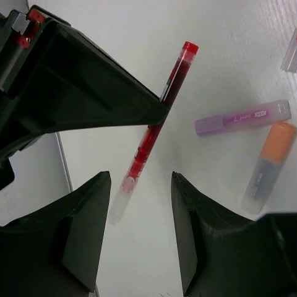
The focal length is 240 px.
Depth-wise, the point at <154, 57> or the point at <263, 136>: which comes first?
the point at <263, 136>

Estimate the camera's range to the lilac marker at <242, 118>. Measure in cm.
roughly 29.3 centimeters

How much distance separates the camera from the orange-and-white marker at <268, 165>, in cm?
roughly 28.0 centimeters

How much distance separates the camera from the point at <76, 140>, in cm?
roughly 56.3 centimeters

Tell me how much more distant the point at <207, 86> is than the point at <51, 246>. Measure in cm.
roughly 26.7 centimeters

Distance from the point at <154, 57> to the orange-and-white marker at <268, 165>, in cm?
roughly 23.4 centimeters

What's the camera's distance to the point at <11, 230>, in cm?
roughly 6.3 centimeters

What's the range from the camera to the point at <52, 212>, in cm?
roughly 8.5 centimeters

